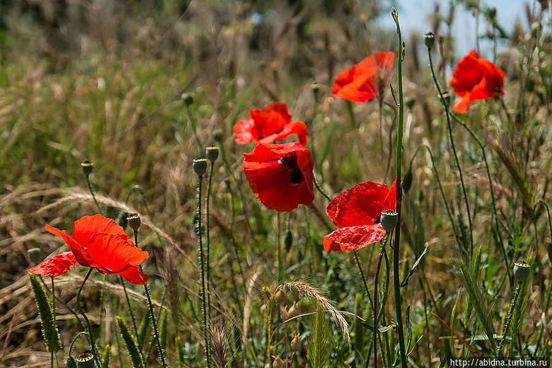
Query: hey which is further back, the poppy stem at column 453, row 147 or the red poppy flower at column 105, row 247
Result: The poppy stem.
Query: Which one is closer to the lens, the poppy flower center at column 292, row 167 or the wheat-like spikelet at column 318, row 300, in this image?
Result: The wheat-like spikelet.
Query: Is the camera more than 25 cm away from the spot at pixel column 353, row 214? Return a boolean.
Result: True
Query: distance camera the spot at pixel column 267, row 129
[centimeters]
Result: 68.6 cm.
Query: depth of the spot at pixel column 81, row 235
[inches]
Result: 20.3 in.
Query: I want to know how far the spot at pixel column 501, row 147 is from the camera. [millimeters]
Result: 595 mm.
